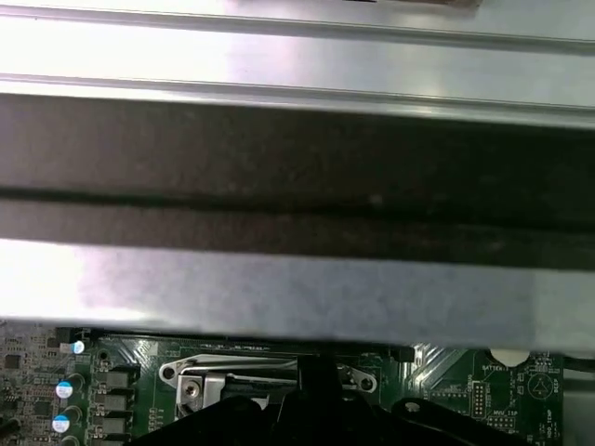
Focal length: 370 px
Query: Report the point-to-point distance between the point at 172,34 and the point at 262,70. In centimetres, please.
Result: 5.6 cm.
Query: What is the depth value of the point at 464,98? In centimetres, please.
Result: 21.2 cm.
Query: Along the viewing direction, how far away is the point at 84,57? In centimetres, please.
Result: 20.9 cm.
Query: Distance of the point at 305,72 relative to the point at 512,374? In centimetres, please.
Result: 19.2 cm.
